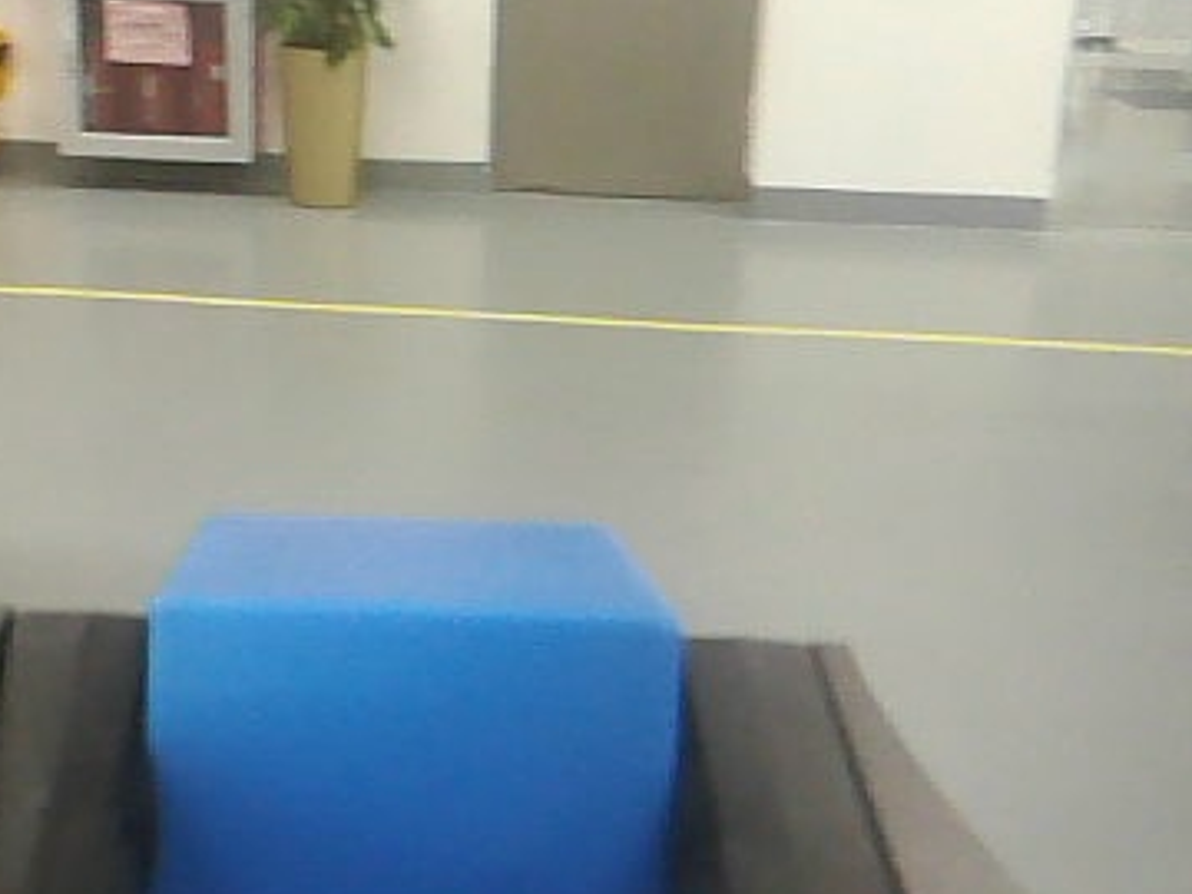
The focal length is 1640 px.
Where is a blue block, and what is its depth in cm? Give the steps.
Position in the image: (418, 713)
Edges: (162, 810), (665, 824)
Apparent size = sqrt((665 - 162)**2 + (824 - 810)**2) = 503 px
Real size ~ 3.0 cm
Distance = focal length * real size / apparent size = 1640 * 3.0 / 503 = 9.8 cm
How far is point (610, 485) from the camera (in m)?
2.910
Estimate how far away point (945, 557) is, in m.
2.638
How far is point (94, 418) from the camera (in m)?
3.213
